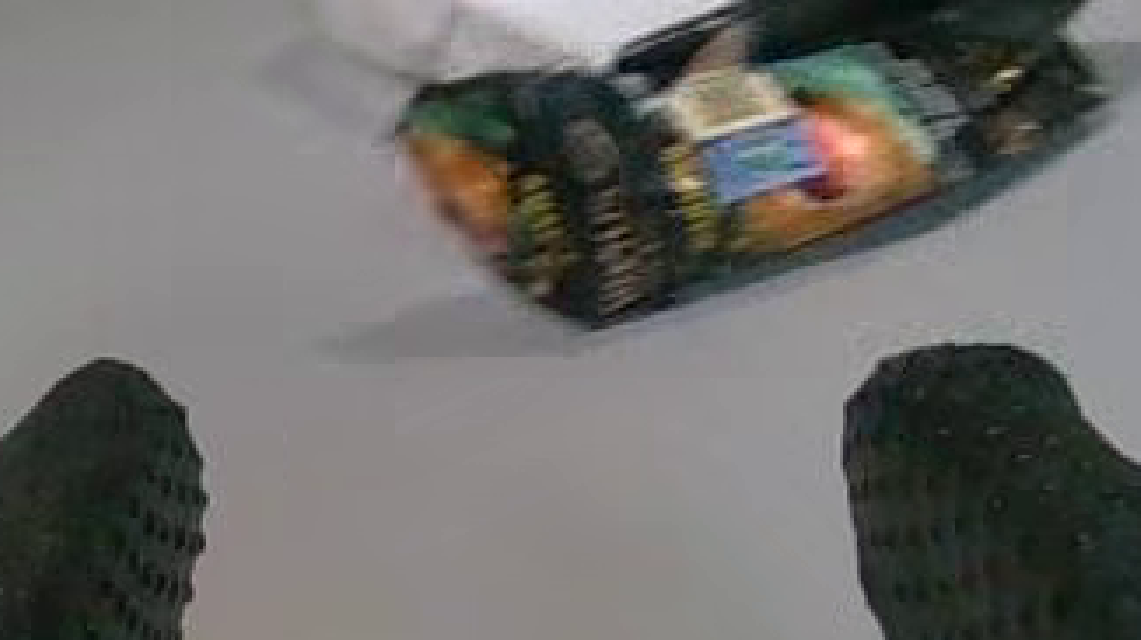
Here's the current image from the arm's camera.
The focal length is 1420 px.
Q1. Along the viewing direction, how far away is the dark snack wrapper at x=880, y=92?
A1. about 240 millimetres

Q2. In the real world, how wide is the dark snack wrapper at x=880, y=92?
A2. about 46 millimetres

